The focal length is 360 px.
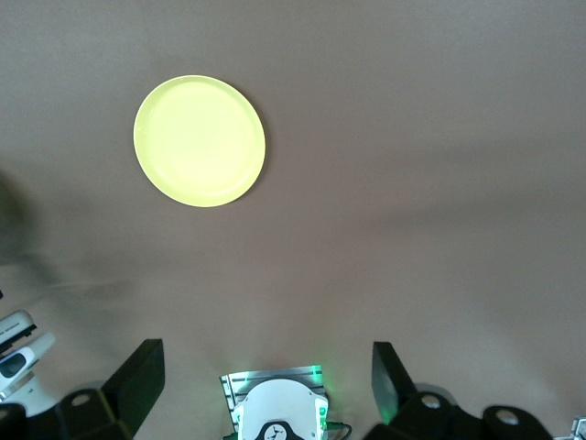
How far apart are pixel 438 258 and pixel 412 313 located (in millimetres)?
113

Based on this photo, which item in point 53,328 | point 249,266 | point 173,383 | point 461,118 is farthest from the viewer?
point 173,383

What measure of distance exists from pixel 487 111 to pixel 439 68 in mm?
97

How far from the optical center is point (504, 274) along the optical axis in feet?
1.995

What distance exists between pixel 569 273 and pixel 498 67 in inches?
15.07

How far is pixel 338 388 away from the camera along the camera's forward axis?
700mm

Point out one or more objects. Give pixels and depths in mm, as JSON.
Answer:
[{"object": "yellow plate", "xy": [199, 139], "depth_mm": 508}]

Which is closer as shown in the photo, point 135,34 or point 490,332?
point 135,34

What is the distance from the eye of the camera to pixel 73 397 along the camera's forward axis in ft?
0.349

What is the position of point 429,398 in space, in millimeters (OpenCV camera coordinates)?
(40, 53, 105)

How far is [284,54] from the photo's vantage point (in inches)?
18.58

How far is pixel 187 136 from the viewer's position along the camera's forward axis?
0.505 metres

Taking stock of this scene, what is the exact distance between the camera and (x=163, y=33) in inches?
18.08

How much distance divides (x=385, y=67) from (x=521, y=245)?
373mm

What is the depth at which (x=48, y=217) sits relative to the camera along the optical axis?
1.812ft

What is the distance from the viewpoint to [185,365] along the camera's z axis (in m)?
0.670

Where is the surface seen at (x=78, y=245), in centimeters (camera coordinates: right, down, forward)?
(-35.3, 3.9, 57.1)

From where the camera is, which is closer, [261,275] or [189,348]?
[261,275]
